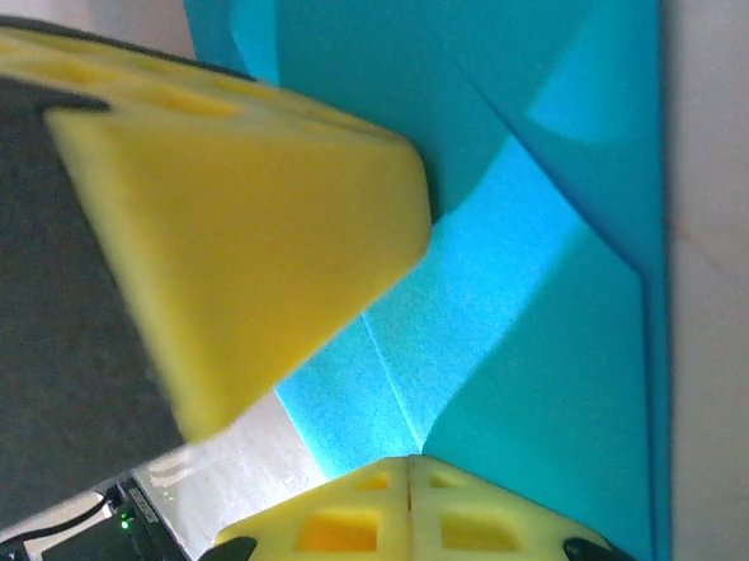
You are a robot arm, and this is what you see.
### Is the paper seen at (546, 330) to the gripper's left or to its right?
right

